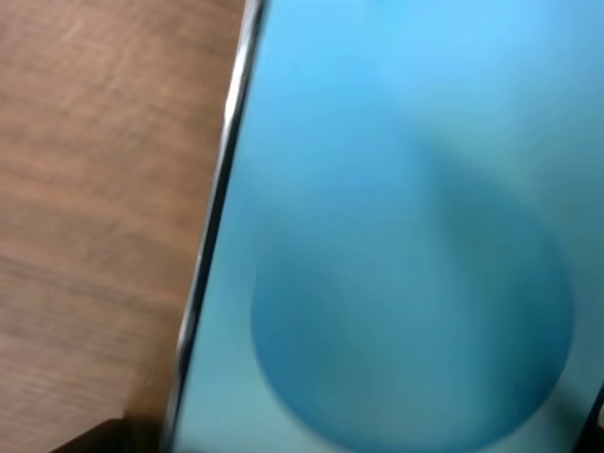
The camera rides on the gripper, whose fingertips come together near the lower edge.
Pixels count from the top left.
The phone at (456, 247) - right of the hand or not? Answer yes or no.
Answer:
yes
